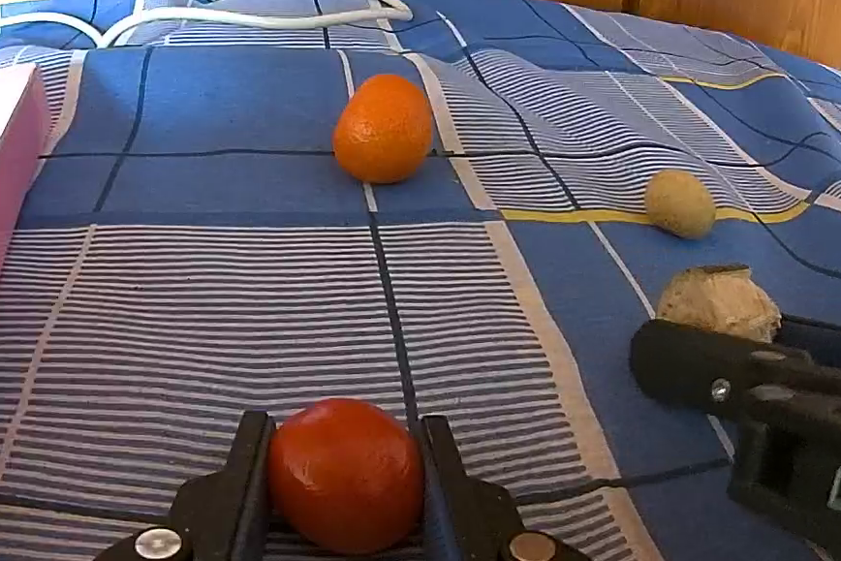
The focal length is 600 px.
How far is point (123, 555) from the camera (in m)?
0.072
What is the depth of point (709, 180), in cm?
23.0
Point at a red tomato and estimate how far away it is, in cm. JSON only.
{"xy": [343, 470], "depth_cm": 9.8}
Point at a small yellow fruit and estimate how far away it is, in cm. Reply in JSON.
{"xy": [682, 207], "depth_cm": 18.7}
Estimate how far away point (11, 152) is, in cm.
17.5
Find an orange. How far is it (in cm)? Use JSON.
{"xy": [381, 141], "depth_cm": 19.8}
